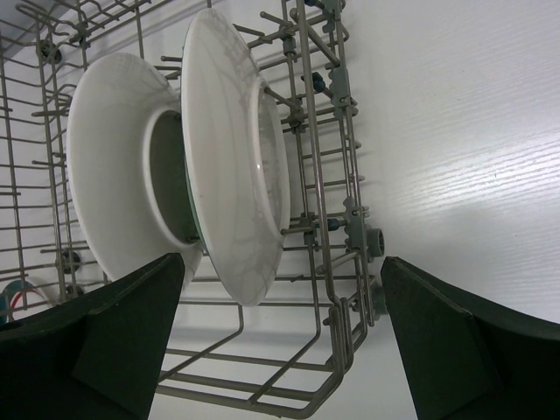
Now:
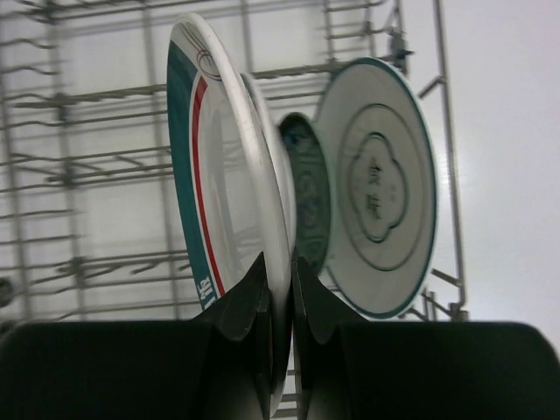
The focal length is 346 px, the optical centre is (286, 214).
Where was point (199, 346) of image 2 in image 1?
on the gripper
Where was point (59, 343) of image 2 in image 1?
on the gripper
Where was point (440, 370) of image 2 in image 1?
on the gripper
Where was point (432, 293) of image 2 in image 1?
hidden
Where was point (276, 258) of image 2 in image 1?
moved
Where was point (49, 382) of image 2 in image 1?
on the gripper
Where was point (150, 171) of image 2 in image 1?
hidden
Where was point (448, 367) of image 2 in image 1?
on the gripper
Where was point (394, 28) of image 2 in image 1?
out of view
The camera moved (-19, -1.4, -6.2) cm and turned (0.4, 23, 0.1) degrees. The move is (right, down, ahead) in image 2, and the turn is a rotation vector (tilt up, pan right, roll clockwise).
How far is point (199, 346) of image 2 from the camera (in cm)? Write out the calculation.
Same point in image 1: it moves with the camera, so can't triangulate
Estimated depth ≈ 3.9 cm
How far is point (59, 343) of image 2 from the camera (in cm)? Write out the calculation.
Same point in image 1: it moves with the camera, so can't triangulate
Estimated depth ≈ 3.3 cm
